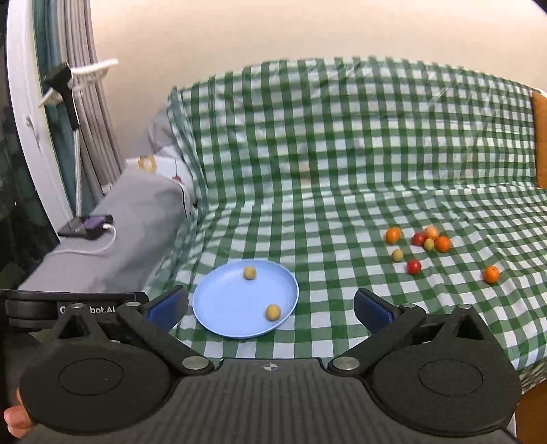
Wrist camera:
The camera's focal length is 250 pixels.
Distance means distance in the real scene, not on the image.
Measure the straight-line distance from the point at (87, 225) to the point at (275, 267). approx. 41.5 cm
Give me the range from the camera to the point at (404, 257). approx. 50.6 cm
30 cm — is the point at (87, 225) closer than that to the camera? no
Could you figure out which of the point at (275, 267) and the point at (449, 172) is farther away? the point at (449, 172)
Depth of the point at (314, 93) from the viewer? approx. 68.9 cm
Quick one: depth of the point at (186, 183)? approx. 74.3 cm
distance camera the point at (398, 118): approx. 68.1 cm
